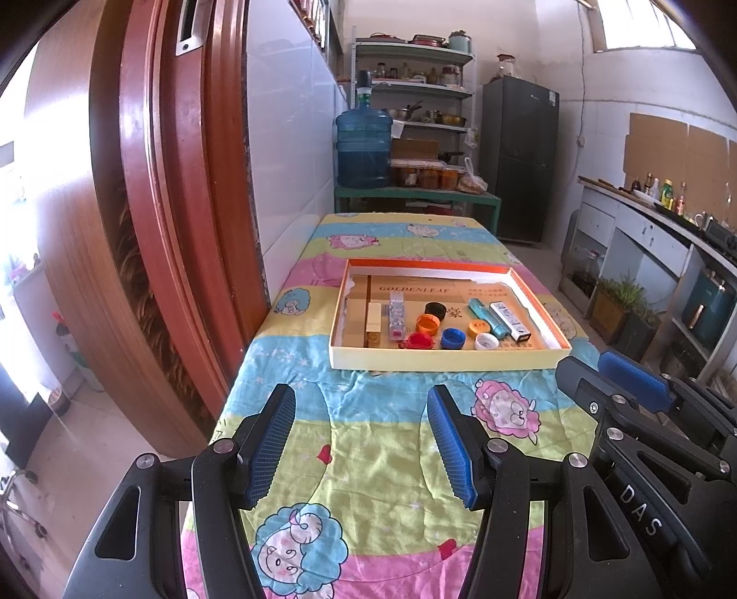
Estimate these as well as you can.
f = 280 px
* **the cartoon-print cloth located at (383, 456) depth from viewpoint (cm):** 22.6
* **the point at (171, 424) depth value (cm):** 53.2
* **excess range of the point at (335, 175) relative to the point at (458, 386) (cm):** 91.3
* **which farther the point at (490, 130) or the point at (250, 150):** point at (490, 130)
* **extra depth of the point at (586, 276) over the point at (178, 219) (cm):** 107.5
